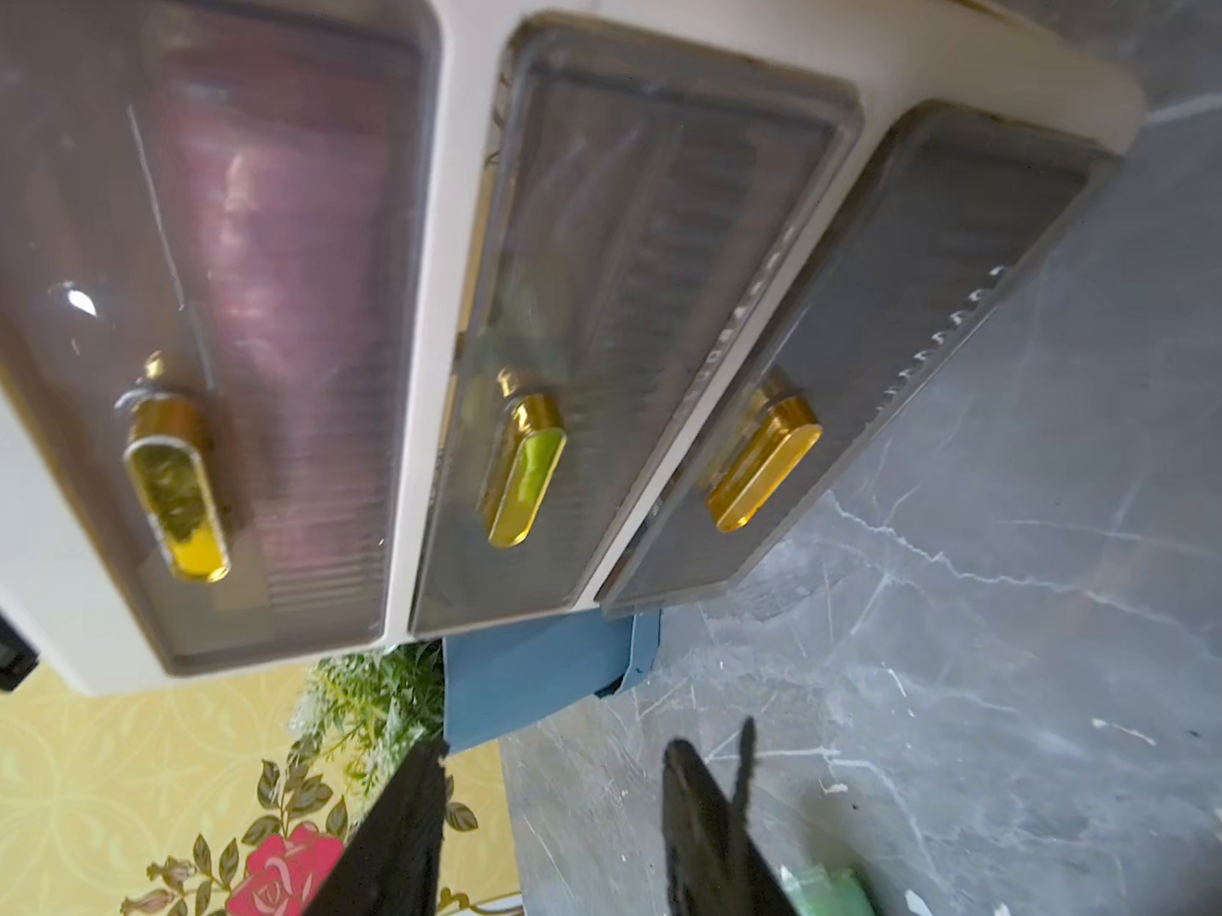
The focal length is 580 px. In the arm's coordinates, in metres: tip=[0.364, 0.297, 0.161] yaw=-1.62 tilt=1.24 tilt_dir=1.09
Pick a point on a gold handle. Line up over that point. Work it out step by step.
Gold handle: pixel (790, 430)
Where the gripper would land: (1091, 644)
Offset right in the image ≈ -0.032 m
Offset up in the image ≈ 0.051 m
Image right, in the arm's axes = (cos(yaw), sin(yaw)) = (cos(-1.62), sin(-1.62)) = (-0.049, -0.999)
Image up, in the arm's axes = (-sin(yaw), cos(yaw)) = (0.999, -0.049)
Move = offset right × image right + offset up × image up = -0.032 × (-0.049, -0.999) + 0.051 × (0.999, -0.049) = (0.053, 0.029) m
Goal = tip + move = (0.364, 0.297) + (0.053, 0.029) = (0.417, 0.326) m
Distance to move = √(0.053² + 0.029²) = 0.060 m
Already lined up (within 0.02 m)? 0.060 ≥ 0.02, so no
